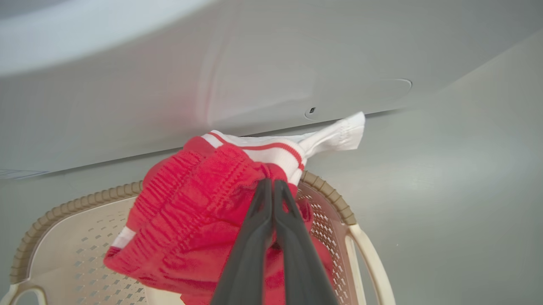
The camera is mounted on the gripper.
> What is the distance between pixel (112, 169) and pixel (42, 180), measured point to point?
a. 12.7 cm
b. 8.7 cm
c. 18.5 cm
b
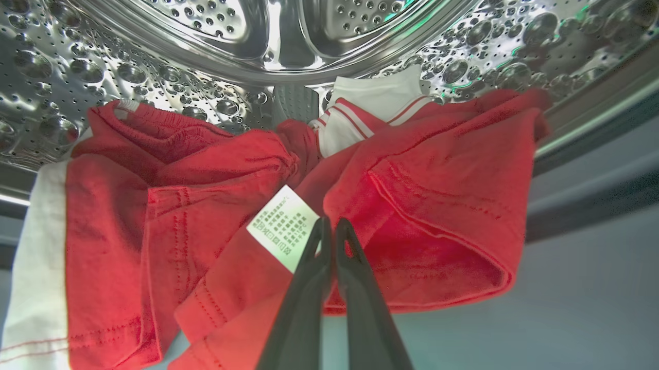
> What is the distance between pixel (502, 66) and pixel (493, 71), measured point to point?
0.9 cm
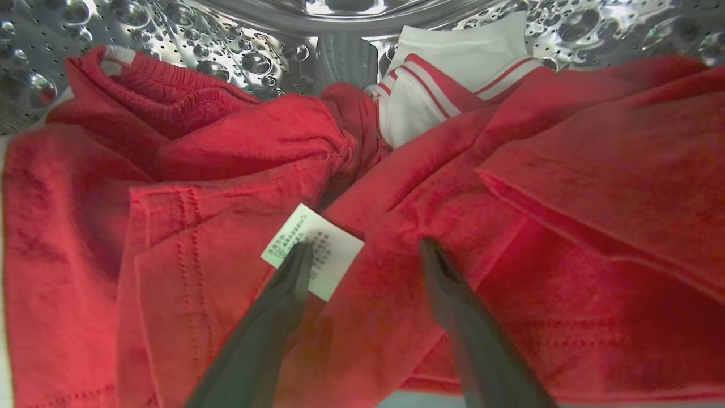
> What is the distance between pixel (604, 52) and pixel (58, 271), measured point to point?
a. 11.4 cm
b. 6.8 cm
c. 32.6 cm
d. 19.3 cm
c
